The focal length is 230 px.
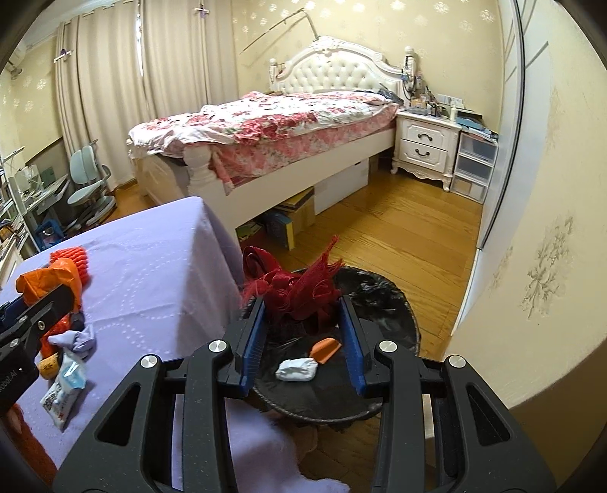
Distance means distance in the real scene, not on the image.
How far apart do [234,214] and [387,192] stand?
3.768ft

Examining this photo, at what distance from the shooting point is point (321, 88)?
2.137 metres

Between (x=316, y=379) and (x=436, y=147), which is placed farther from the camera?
(x=436, y=147)

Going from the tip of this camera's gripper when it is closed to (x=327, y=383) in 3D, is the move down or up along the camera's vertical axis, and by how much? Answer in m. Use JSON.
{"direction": "down", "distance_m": 0.181}

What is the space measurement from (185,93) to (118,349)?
10.433 ft

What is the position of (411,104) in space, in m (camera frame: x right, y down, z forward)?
(0.936, -1.228, 1.619)

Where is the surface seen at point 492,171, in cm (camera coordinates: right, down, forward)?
(140.5, -55.6, 126.8)

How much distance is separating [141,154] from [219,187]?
96.6cm

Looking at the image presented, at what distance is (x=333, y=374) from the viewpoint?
0.338 m

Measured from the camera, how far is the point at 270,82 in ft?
8.369

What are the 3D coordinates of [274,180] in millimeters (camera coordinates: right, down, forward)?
(-127, -278, 968)

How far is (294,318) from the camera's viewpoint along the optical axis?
11.0 cm

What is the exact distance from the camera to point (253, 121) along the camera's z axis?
788mm

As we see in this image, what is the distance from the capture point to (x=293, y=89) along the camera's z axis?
2.369 metres

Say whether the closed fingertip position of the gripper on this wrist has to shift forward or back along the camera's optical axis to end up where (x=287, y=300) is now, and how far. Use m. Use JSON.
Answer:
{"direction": "back", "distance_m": 0.019}

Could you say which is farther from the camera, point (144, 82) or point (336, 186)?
point (144, 82)

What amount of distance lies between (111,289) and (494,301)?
658 millimetres

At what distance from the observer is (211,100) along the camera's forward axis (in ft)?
8.315

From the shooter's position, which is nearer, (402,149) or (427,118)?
(427,118)

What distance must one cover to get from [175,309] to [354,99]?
1680 millimetres

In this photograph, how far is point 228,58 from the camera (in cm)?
236.3

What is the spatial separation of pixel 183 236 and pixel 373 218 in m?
1.206

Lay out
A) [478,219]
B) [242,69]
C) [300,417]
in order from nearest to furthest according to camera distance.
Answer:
[300,417] < [478,219] < [242,69]

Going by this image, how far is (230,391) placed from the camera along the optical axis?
6.2 centimetres

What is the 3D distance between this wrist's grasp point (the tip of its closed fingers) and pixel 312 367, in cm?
27.5

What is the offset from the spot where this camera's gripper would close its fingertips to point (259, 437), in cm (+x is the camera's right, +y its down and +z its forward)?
(-5.5, 19.2, 7.6)

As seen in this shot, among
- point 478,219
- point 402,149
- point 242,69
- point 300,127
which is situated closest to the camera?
point 300,127
